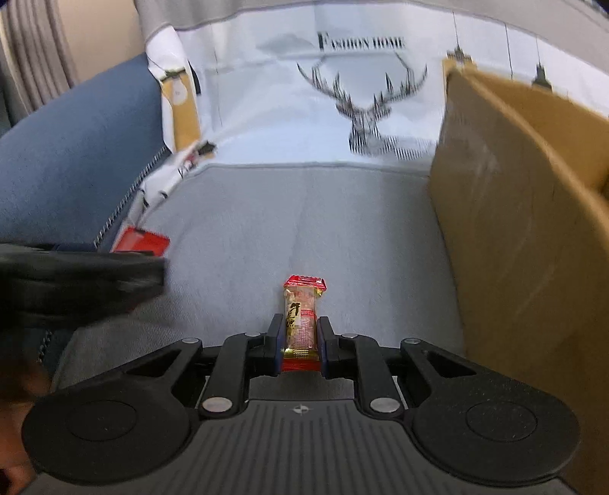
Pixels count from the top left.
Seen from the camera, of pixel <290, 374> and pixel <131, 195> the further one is pixel <131, 195>.
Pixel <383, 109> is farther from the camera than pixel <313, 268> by 14.7 cm.
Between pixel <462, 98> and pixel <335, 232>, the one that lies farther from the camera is pixel <335, 232>.
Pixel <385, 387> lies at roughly 6.4 cm from the camera.
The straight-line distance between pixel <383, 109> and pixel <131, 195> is 35.3 cm.
